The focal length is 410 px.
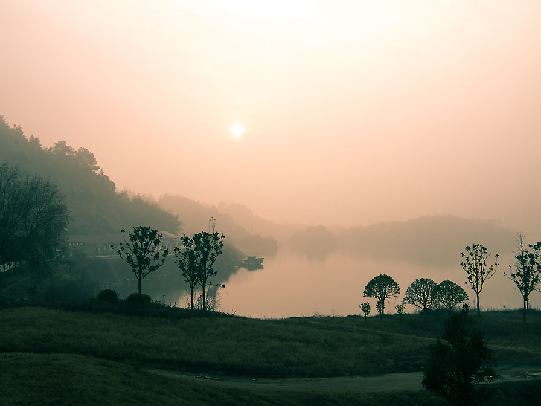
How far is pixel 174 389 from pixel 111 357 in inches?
308

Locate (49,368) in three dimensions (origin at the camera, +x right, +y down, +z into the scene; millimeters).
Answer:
(-10279, 7726, 19125)

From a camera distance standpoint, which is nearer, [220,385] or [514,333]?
[220,385]

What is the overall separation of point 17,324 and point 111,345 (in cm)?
862

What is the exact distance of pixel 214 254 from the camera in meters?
55.9

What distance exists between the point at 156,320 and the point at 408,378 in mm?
23165

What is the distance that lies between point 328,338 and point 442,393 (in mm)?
20220

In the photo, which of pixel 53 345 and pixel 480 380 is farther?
pixel 53 345

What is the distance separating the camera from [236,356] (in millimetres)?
30364

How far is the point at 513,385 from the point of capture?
25868 millimetres

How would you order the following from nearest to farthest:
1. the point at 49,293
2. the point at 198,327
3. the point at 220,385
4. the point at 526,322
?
the point at 220,385, the point at 198,327, the point at 526,322, the point at 49,293

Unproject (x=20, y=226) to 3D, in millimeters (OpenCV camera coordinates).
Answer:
(-34867, 3330, 57260)

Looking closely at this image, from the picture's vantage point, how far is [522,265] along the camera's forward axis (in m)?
54.3

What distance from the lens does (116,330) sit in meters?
33.6

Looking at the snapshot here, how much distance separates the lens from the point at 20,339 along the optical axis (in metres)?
26.4

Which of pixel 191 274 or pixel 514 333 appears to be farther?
pixel 191 274

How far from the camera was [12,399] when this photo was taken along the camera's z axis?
49.9ft

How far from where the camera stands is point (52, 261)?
5890 cm

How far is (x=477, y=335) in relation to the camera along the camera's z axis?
1871 centimetres

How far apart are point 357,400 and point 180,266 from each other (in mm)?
37338

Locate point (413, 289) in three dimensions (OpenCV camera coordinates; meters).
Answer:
(19.31, 11.66, 54.55)

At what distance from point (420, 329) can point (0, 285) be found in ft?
193

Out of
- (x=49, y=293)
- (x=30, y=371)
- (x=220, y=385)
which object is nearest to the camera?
(x=30, y=371)
